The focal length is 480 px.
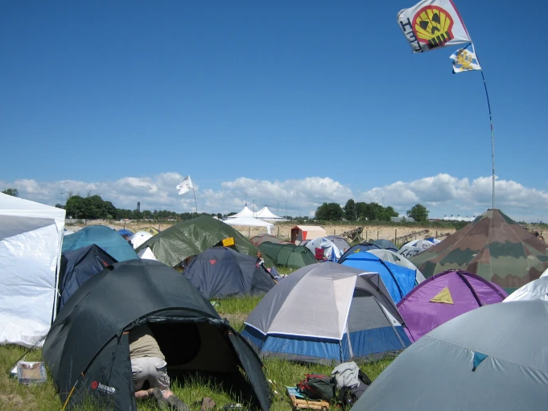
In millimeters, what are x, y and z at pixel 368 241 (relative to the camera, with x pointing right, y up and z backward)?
(4992, -1913, -25295)

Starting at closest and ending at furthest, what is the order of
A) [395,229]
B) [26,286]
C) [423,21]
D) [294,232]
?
[26,286]
[423,21]
[294,232]
[395,229]

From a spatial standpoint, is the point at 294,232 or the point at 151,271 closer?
the point at 151,271

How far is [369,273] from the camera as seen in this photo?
333 inches

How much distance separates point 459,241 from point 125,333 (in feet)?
38.7

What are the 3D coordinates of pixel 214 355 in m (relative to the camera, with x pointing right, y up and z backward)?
(-0.93, -2.33, -7.44)

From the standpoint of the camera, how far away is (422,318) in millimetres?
9377

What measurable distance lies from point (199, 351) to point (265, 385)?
1.70 m

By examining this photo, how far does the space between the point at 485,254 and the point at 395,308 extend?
667 cm

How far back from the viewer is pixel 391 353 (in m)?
7.98

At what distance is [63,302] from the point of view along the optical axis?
33.9ft

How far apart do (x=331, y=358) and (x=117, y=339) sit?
3.45 m

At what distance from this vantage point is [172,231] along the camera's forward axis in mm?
17842

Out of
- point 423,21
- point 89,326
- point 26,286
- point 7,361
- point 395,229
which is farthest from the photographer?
point 395,229

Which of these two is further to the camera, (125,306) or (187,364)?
(187,364)

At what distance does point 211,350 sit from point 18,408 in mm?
2762

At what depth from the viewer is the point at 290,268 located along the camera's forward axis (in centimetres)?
2176

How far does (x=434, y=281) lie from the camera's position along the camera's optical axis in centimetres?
968

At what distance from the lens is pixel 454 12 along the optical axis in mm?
12291

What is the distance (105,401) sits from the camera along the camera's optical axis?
5348 millimetres

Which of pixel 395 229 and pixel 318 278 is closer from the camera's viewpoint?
pixel 318 278

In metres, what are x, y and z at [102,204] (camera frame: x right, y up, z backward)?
(-28.43, 0.11, -79.41)

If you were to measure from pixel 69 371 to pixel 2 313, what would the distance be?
11.1 ft
